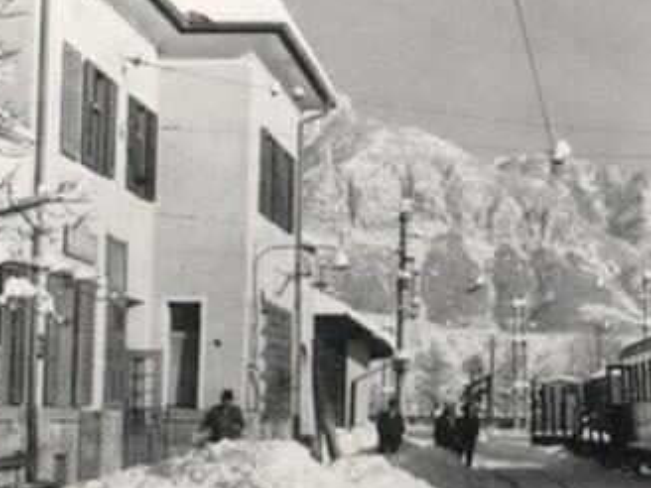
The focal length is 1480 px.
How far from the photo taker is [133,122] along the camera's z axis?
28050mm

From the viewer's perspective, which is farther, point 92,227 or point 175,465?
point 92,227

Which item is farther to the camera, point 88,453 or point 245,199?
point 245,199

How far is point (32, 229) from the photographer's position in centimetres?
1876

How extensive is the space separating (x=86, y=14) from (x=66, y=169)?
2.92 metres

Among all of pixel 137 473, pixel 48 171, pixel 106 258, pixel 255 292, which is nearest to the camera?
pixel 137 473

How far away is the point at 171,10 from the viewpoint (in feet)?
92.3

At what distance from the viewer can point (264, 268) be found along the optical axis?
32.1 metres

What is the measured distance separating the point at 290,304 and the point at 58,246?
13.4 meters

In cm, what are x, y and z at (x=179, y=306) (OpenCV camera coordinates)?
(-295, 127, 3024)

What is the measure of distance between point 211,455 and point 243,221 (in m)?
9.41

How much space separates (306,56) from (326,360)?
770 inches

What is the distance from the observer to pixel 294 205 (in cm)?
3618

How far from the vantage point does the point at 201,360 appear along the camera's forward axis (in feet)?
98.4

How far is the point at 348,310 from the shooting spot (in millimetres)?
44149

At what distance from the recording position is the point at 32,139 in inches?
801

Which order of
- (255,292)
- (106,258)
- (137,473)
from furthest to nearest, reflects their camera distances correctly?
(255,292), (106,258), (137,473)

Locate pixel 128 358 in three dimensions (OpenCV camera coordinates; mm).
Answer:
(-3630, 2102, 27521)

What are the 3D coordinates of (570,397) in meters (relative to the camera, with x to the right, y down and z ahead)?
(8.35, 5.24, 50.17)

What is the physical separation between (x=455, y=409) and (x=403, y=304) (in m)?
3.66

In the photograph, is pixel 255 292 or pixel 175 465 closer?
pixel 175 465

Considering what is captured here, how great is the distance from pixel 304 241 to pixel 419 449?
28.0 ft

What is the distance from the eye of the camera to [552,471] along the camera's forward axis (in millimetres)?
38495
